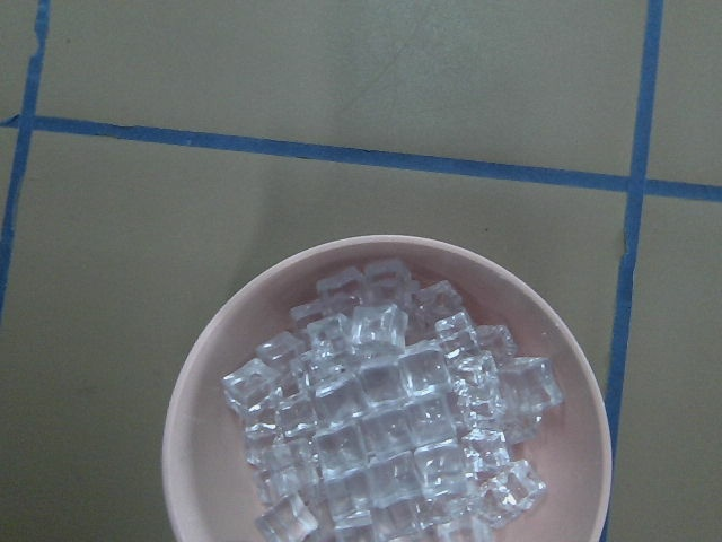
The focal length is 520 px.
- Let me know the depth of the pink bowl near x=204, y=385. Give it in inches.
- 10.3 inches.
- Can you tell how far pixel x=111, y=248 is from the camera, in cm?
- 34.5 centimetres.
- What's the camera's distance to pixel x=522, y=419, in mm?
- 277 millimetres.
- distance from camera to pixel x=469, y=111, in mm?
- 337 millimetres.
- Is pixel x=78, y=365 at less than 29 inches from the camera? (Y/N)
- Y.
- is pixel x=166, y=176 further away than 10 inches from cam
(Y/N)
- Y.
